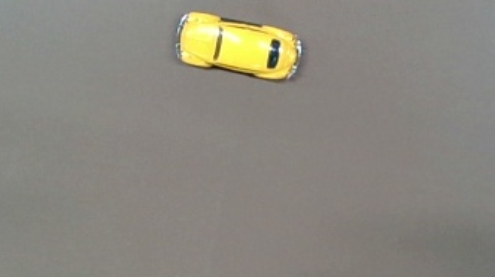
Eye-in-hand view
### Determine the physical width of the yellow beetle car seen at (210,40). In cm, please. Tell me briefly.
The estimated width of the yellow beetle car seen at (210,40) is 4.5 cm.

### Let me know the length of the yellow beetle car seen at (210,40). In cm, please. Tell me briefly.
The estimated length of the yellow beetle car seen at (210,40) is 11.4 cm.

